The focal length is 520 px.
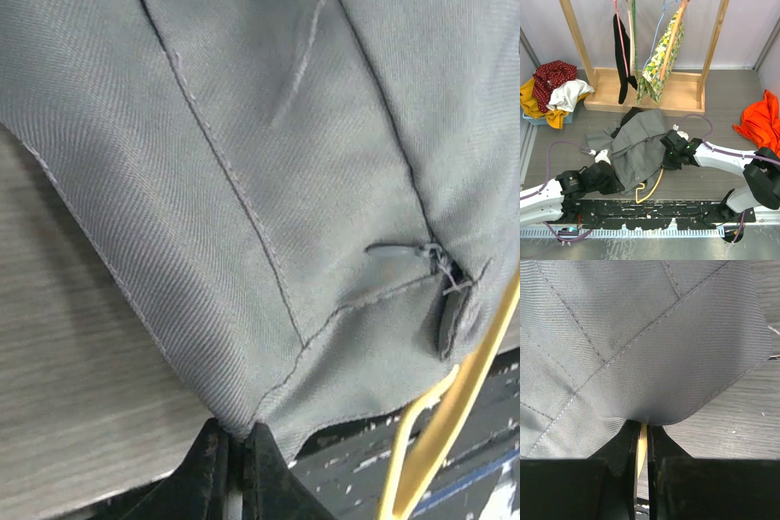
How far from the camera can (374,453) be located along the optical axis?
216mm

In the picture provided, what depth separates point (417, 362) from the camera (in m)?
0.209

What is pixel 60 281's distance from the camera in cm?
14.9

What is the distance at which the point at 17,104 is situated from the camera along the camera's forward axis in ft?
0.400

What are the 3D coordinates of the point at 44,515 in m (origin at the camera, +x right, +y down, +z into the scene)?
(-0.076, 0.090, 0.178)

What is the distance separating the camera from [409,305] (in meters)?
0.200

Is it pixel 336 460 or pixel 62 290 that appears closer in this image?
pixel 62 290

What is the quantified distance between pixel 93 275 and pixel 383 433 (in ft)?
0.448

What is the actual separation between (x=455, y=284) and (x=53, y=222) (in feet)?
0.485

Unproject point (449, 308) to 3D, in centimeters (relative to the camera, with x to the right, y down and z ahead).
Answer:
(7.4, 1.9, 20.7)

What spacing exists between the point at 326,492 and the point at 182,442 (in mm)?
61

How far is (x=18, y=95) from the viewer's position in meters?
0.122

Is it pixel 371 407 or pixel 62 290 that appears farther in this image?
pixel 371 407

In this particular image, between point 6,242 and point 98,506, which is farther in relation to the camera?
point 98,506

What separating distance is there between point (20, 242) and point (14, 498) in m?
0.091

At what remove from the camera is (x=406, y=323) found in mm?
202

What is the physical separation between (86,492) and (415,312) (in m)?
0.140

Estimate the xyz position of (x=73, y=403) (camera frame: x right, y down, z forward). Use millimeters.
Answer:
(-61, 47, 167)

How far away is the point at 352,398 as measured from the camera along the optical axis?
0.196m

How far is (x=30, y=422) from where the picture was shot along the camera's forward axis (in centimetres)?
16.1
